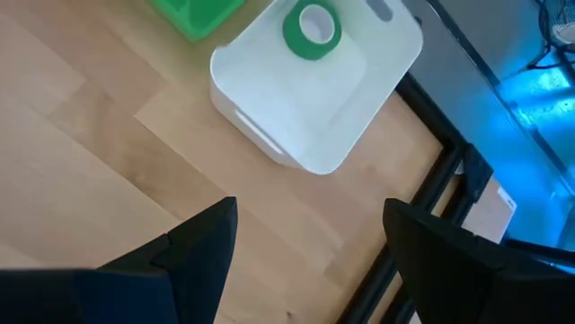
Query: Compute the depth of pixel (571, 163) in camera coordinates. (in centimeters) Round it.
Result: 198 centimeters.
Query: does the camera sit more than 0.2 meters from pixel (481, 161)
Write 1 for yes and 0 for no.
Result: 1
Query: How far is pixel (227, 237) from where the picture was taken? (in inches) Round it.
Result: 4 inches.
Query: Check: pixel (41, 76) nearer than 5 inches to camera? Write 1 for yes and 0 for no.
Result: 0
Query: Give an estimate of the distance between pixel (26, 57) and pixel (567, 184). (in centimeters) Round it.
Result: 273 centimeters.
